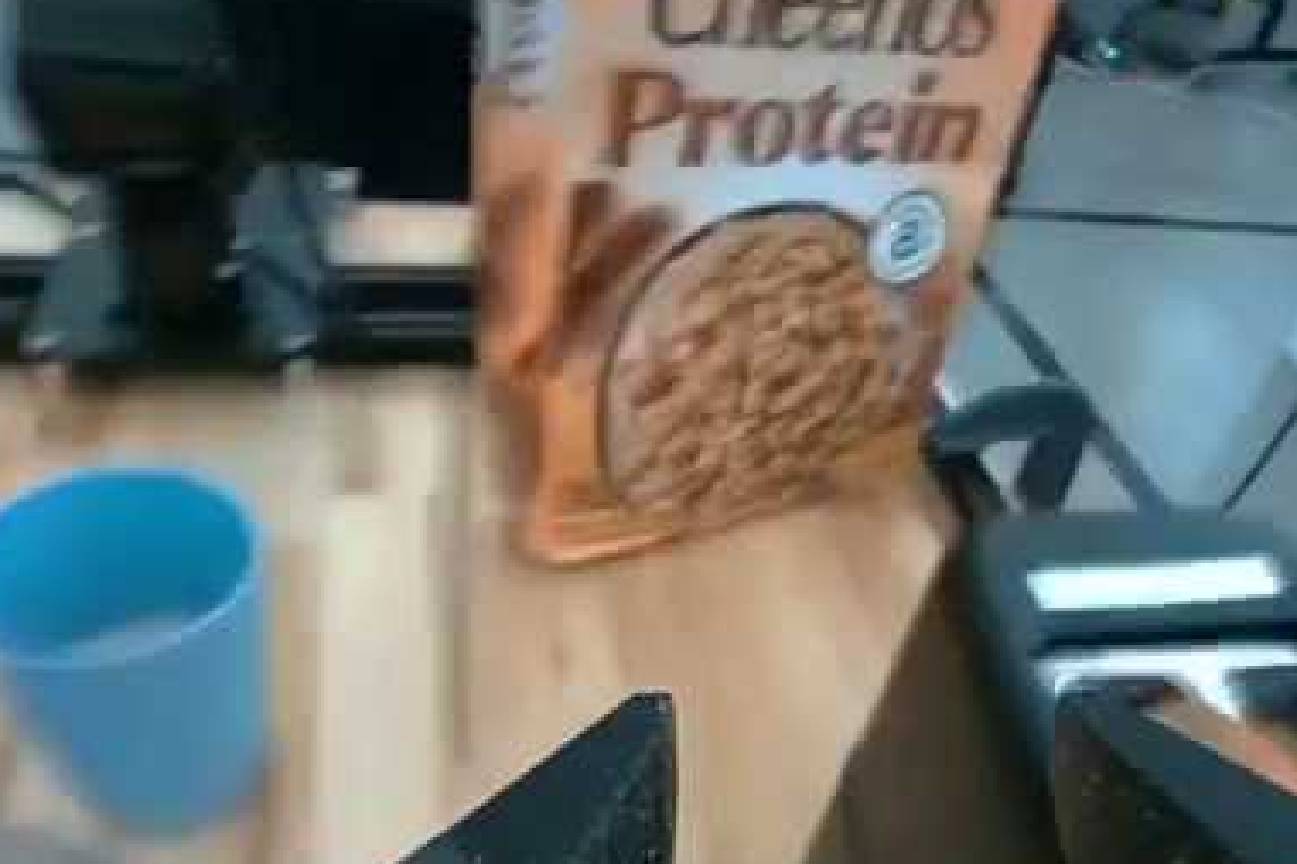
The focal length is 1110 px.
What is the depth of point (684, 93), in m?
0.371
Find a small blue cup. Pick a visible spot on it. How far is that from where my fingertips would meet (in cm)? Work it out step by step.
Where the fingertips would meet: at (883, 732), depth ≈ 10.9 cm
Small blue cup: at (104, 592), depth ≈ 34.6 cm
Ahead = object depth - fingertip depth = 34.6 - 10.9 = 23.7 cm
Right of the fingertips ≈ -22.1 cm
Down from the fingertips ≈ -0.3 cm
Total distance = √(ahead² + right² + down²) = √(23.7² + (-22.1)² + (-0.3)²) = 32.4 cm
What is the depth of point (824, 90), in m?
0.394
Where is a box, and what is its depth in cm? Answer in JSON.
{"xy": [756, 76], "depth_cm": 37.8}
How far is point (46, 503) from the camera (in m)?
0.320
